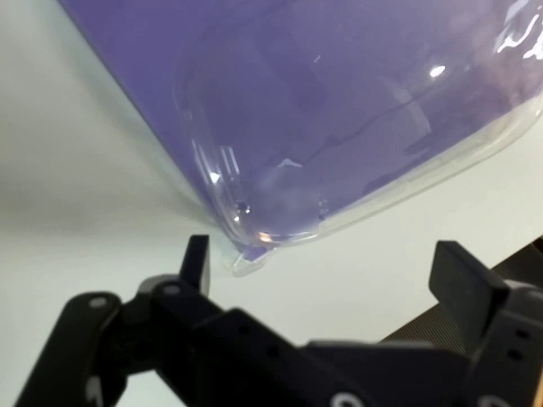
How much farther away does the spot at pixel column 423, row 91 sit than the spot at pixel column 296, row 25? 3.8 centimeters.
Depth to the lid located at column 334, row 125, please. 19.7 centimeters.
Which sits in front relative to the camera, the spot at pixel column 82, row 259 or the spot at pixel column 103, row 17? The spot at pixel column 103, row 17.
